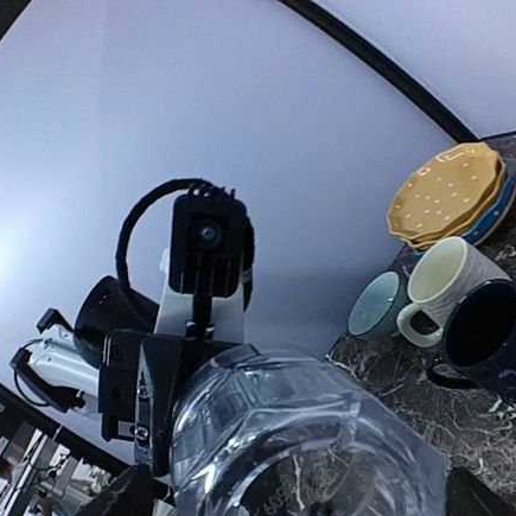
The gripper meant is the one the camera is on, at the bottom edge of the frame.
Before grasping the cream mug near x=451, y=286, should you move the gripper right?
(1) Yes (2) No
1
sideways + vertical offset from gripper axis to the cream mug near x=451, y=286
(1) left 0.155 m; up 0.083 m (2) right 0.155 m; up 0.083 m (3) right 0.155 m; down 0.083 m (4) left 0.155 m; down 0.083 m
3
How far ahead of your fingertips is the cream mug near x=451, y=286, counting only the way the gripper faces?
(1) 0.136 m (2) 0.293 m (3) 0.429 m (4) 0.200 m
2
